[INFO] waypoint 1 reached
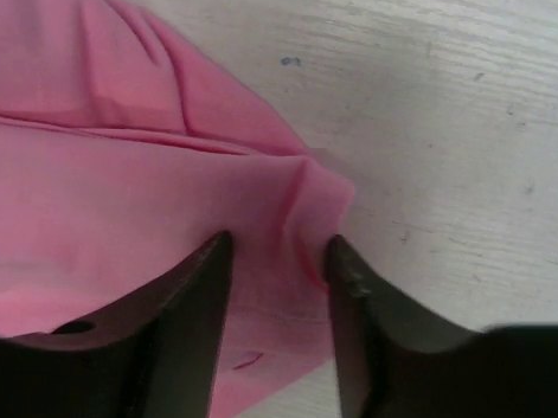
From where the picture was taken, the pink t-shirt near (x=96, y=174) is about 164 millimetres away.
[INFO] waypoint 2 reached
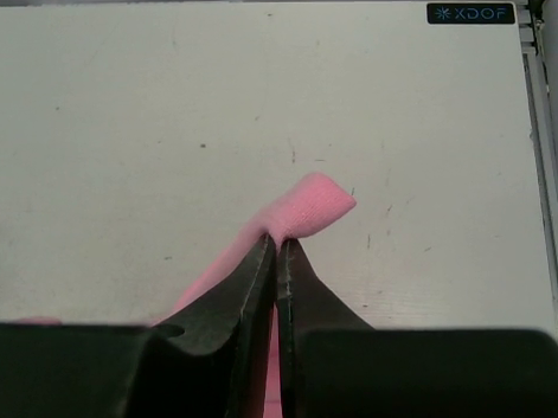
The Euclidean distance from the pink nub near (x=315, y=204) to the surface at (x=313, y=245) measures 362 millimetres.
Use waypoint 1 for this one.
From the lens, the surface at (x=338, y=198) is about 156 millimetres away.
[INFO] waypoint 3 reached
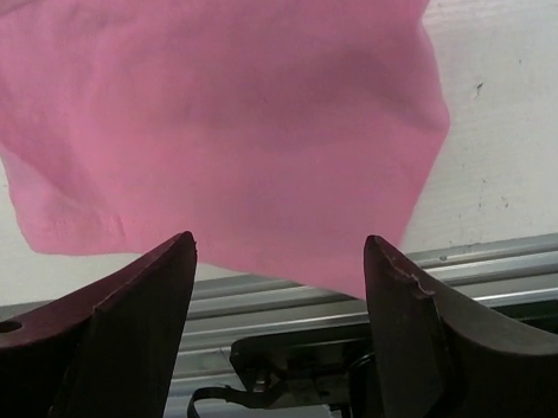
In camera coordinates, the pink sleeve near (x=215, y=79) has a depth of 176 millimetres.
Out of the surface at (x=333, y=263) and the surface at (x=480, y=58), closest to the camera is the surface at (x=480, y=58).
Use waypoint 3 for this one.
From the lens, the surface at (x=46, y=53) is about 173 millimetres away.
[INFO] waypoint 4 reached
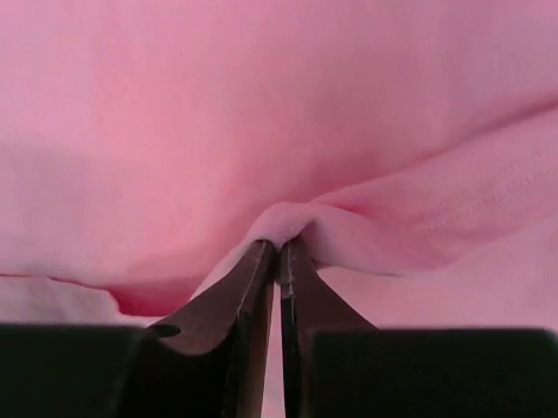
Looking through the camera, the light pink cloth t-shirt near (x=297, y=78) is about 183 millimetres away.
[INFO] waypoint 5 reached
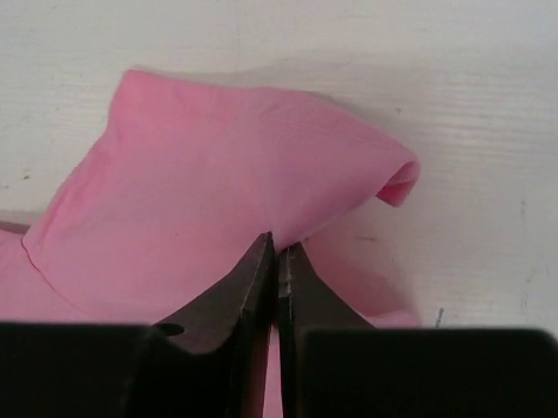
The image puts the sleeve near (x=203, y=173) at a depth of 233 millimetres.
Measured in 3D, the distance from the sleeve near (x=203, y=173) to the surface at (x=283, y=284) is 139 millimetres.
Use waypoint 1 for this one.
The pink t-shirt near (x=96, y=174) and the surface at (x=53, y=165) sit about 15 millimetres from each other.
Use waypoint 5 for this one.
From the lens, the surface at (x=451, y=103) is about 211 millimetres away.
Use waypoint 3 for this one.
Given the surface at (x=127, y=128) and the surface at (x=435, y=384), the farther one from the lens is the surface at (x=127, y=128).
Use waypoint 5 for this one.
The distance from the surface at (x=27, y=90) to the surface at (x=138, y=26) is 76 millimetres.
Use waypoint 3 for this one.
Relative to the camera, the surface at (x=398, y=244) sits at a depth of 226 millimetres.
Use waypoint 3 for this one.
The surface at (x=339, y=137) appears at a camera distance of 189 millimetres.
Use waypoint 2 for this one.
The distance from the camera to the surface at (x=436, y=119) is 544 millimetres.
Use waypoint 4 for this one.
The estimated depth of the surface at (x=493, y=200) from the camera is 167 millimetres.
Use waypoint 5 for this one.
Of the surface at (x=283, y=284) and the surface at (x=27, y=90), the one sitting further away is the surface at (x=27, y=90).
